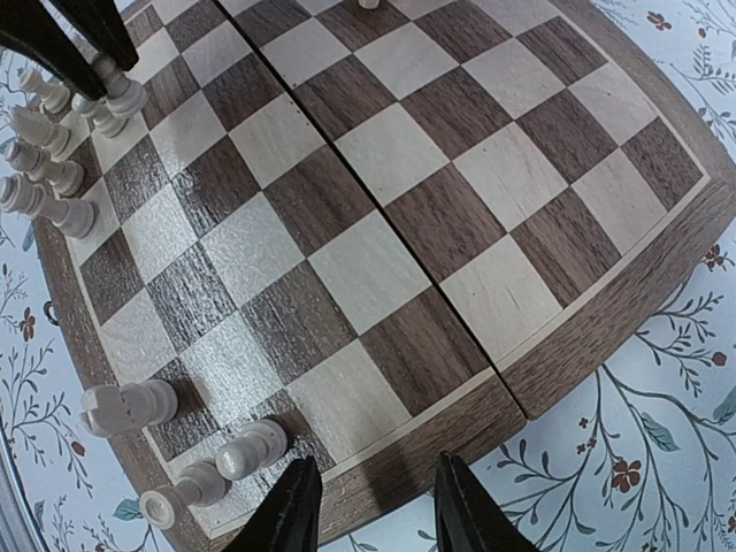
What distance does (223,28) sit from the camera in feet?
0.491

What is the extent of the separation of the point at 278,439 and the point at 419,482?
0.046 m

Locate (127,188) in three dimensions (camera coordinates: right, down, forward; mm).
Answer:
(-103, -36, 142)

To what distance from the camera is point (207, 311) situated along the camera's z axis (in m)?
0.129

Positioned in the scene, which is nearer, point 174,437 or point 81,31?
point 81,31

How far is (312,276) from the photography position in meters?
0.126

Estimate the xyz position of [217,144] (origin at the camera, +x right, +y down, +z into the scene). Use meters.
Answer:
(-0.059, -0.050, 0.139)

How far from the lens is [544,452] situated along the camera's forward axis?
13.1 cm

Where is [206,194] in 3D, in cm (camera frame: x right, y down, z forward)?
(-6.1, -2.9, 13.6)

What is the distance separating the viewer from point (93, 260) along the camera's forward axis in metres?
0.139

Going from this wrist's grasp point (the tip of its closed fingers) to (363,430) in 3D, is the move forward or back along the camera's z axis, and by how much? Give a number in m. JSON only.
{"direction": "forward", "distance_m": 0.023}

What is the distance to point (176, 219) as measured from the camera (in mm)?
136

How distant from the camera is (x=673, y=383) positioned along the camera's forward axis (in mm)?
128

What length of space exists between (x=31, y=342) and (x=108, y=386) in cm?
13.5

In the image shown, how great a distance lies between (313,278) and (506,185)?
2.79 inches

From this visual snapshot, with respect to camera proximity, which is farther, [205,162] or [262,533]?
[205,162]

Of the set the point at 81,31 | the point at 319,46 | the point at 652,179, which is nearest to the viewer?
the point at 81,31

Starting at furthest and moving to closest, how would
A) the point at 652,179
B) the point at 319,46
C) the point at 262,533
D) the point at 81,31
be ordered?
the point at 319,46, the point at 652,179, the point at 81,31, the point at 262,533

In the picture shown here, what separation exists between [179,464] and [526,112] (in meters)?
0.181

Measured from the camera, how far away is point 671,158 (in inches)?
4.64

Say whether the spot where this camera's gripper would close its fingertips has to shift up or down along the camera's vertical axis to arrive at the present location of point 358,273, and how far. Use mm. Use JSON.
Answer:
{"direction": "up", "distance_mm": 52}

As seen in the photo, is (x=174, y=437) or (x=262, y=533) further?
(x=174, y=437)

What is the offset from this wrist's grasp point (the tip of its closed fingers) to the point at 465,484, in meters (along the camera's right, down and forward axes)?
(0.019, -0.006, -0.018)

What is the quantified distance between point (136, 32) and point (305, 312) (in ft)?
0.596

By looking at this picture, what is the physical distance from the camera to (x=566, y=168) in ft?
0.400

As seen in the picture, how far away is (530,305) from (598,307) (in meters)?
0.024

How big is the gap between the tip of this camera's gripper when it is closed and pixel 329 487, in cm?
3.1
